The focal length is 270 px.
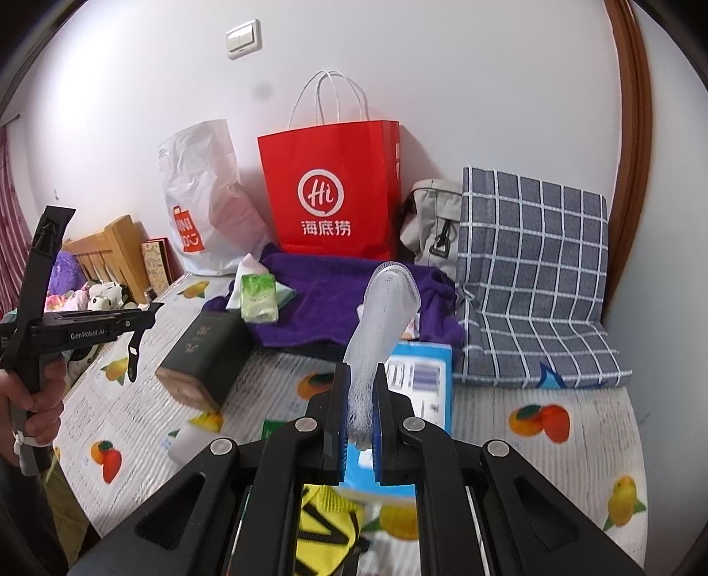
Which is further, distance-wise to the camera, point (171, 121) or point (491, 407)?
point (171, 121)

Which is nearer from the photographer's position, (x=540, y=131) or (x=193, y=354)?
(x=193, y=354)

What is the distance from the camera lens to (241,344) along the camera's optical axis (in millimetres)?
330

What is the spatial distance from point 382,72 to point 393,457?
0.55 meters

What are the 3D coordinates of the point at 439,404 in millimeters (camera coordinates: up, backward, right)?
(-88, -216, 68)

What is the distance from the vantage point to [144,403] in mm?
277

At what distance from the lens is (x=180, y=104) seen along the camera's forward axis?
17.97 inches

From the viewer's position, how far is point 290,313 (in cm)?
41.8

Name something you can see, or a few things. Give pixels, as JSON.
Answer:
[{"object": "clear plastic bag", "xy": [385, 319]}]

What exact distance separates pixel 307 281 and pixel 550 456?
0.46 m

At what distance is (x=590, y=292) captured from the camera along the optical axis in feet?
1.04

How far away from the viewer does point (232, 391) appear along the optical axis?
1.002ft

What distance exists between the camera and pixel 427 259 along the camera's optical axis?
445 millimetres

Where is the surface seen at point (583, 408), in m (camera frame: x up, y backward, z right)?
(-0.132, -0.232, 0.275)

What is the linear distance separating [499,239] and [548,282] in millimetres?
108

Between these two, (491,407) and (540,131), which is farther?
(540,131)

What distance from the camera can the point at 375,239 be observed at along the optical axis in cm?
46.1

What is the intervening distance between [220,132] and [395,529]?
614 mm
